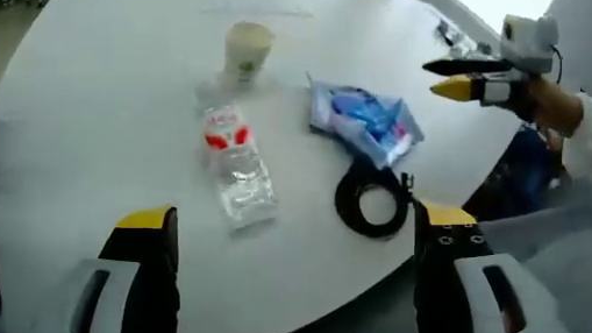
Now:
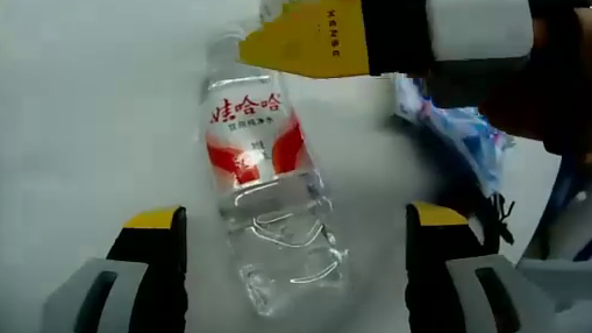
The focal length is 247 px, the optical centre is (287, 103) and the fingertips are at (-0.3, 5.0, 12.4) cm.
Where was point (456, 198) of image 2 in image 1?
[359, 173]
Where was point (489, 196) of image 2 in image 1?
[382, 170]
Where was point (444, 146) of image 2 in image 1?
[348, 142]
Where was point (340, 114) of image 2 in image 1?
[277, 127]
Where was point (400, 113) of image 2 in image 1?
[315, 125]
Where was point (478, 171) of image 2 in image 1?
[373, 156]
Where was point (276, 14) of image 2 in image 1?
[235, 73]
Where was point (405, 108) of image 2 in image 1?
[318, 122]
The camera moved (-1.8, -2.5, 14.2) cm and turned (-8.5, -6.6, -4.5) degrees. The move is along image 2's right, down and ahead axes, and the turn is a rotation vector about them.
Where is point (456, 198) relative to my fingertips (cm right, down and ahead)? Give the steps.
In image 1: (359, 173)
Lens distortion: too large to triangulate
Estimated depth ≈ 16.8 cm
Right of the camera ≈ 14.8 cm
Down from the camera ≈ 8.4 cm
From the fingertips = (right, down, depth) - fingertips = (14.8, 8.4, 16.8) - (-0.3, 5.0, 12.4) = (15.1, 3.4, 4.4) cm
Would the fingertips close on that exact spot? no
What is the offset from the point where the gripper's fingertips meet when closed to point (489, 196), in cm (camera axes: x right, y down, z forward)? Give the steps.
In image 1: (382, 170)
Lens distortion: too large to triangulate
Estimated depth ≈ 14.1 cm
Right of the camera ≈ 16.5 cm
Down from the camera ≈ 7.6 cm
From the fingertips = (right, down, depth) - fingertips = (16.5, 7.6, 14.1) - (-0.3, 5.0, 12.4) = (16.8, 2.6, 1.7) cm
Would the fingertips close on that exact spot? no
